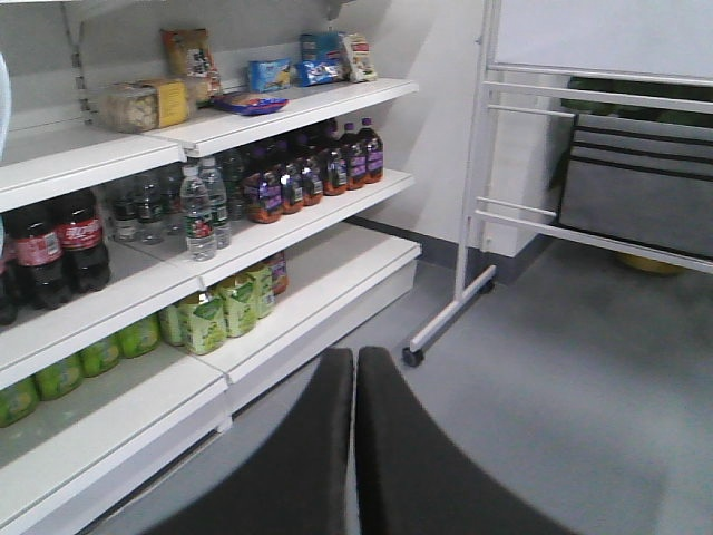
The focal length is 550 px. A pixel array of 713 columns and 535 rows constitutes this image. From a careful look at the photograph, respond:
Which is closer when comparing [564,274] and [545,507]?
[545,507]

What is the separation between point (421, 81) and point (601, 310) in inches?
38.86

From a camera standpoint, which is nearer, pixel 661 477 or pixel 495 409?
pixel 661 477

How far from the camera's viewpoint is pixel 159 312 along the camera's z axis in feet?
4.425

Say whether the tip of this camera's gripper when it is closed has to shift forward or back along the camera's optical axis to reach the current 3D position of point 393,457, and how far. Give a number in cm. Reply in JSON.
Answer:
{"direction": "back", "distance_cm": 4.5}

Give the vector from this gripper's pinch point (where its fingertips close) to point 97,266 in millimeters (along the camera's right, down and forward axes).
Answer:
(-527, 5, 1017)

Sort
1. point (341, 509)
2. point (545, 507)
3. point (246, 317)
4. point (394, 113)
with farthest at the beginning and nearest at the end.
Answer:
point (394, 113)
point (246, 317)
point (545, 507)
point (341, 509)

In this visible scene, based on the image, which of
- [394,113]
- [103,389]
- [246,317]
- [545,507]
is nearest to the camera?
[545,507]

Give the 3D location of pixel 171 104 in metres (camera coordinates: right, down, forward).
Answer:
(-0.394, -0.314, 1.192)

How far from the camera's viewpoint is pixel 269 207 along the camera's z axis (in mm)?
1446

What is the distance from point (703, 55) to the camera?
1143 mm

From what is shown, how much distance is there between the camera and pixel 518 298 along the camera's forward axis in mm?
1931

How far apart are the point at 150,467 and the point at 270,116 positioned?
2.687ft

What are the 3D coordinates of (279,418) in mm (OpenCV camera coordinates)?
(-192, 430, 1409)

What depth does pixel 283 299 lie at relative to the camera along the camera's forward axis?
160.2cm

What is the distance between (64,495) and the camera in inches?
39.66

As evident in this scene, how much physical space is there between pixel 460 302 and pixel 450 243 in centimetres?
38.0

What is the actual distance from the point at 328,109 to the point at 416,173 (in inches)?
28.91

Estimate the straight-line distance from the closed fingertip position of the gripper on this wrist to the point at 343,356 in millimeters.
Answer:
12

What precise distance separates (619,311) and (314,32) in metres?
1.368

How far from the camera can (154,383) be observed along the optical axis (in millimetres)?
1270

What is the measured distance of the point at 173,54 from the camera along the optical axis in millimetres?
1355

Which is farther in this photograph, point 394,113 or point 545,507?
point 394,113

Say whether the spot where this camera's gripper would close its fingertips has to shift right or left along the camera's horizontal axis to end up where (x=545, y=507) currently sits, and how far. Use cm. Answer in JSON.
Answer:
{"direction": "right", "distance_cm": 40.3}

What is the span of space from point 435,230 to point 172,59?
1.135 meters

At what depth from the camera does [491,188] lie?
1.887m

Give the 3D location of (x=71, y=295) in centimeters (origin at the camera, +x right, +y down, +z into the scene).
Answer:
(-57.3, 9.3, 112.5)
